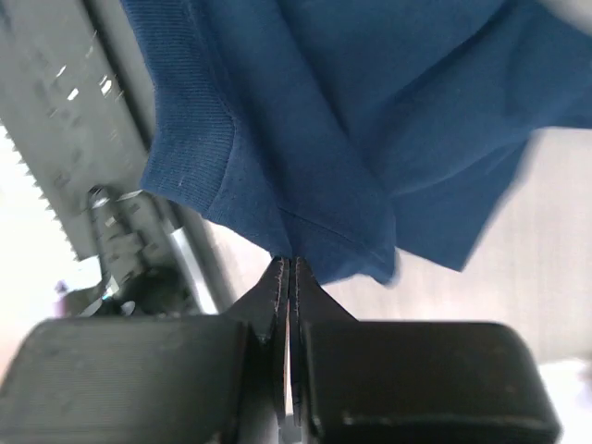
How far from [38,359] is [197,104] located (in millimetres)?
128

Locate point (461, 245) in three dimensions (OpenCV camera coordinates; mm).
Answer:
(153, 22, 338)

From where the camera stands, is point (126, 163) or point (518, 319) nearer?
point (126, 163)

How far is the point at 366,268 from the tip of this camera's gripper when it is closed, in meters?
0.100

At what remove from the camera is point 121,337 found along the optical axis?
0.034m

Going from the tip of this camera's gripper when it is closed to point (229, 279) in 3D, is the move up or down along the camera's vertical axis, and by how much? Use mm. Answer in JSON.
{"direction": "down", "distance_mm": 39}

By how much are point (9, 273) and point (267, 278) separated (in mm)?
365

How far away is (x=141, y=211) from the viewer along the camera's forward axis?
323 millimetres

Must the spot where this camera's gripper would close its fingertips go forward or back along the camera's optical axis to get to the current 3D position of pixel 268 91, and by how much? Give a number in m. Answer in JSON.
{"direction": "forward", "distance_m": 0.048}

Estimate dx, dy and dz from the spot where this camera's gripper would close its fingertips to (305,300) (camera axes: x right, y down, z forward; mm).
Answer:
(5, 3, -55)

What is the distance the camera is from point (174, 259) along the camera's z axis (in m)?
0.343

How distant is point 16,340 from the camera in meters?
0.387

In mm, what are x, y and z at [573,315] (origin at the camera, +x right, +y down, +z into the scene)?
(289, 99, 375)

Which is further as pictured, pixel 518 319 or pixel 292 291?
pixel 518 319

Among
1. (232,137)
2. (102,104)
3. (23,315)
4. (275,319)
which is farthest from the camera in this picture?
(23,315)

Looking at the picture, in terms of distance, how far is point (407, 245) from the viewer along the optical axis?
0.338 meters

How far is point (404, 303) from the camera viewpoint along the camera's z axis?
0.368m

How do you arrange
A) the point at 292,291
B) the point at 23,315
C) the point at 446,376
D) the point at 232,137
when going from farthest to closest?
the point at 23,315 > the point at 232,137 > the point at 292,291 > the point at 446,376

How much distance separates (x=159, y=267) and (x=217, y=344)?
0.330m

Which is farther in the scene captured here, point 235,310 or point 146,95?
point 146,95

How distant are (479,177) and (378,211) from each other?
0.130m

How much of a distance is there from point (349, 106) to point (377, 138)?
0.109ft

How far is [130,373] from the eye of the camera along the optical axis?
32 mm

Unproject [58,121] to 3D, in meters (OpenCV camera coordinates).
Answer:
(-0.197, -0.083, 0.296)

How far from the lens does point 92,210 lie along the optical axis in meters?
0.322

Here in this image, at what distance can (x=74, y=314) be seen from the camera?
1.211 ft

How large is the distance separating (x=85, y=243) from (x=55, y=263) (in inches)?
1.75
